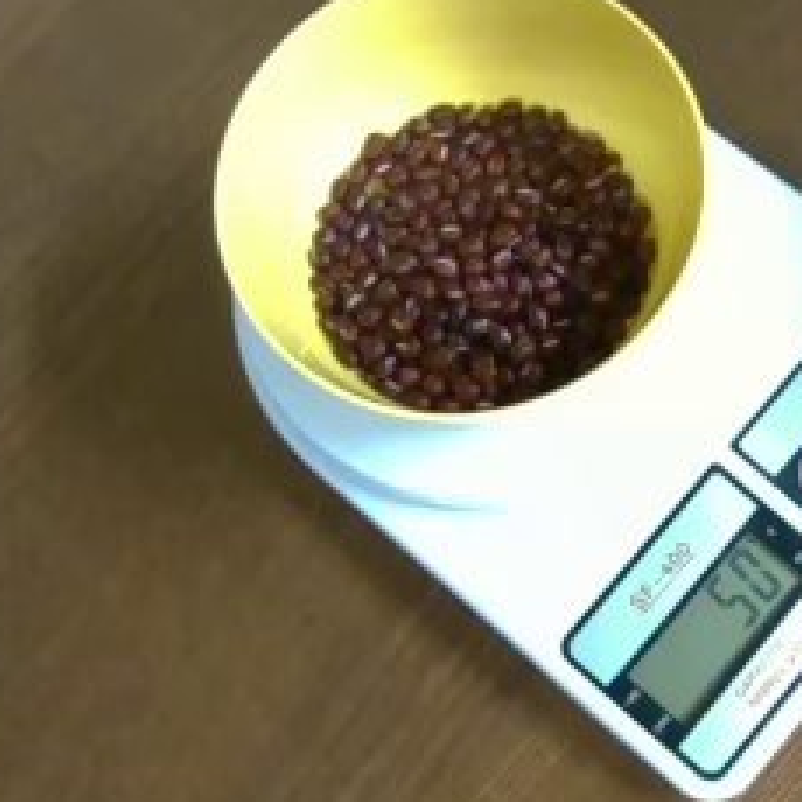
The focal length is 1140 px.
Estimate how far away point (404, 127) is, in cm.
31.9
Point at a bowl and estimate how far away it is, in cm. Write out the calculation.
Position in the image: (474, 29)
Edge pixels: (215, 194), (702, 194)
Apparent size = 702 - 215 = 487 px
Real size ~ 11.9 cm
Depth = focal length * real size / apparent size = 1140 * 11.9 / 487 = 27.9 cm
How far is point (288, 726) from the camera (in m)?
0.33
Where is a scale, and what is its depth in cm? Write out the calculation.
Position in the image: (691, 537)
Edge pixels: (455, 594), (792, 191)
Apparent size = sqrt((792 - 455)**2 + (594 - 191)**2) = 525 px
Real size ~ 15.1 cm
Depth = focal length * real size / apparent size = 1140 * 15.1 / 525 = 32.8 cm
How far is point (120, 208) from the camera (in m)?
0.37
